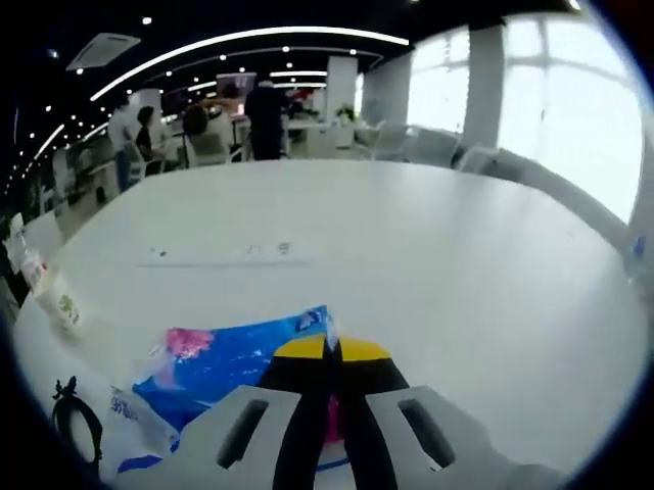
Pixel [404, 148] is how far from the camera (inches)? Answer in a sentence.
Pixel [404, 148] has a depth from the camera of 78.7 inches.

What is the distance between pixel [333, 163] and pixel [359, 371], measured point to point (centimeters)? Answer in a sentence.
A straight line from pixel [333, 163] to pixel [359, 371] would be 72.8 centimeters long.

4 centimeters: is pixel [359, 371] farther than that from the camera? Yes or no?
Yes

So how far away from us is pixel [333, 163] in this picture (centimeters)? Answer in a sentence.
The distance between the lens and pixel [333, 163] is 72.6 centimeters.

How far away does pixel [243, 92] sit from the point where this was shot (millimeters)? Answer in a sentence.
Pixel [243, 92] appears at a camera distance of 2313 millimeters.

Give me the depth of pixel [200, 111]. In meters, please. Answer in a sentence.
Pixel [200, 111] lies at roughly 1.409 meters from the camera.

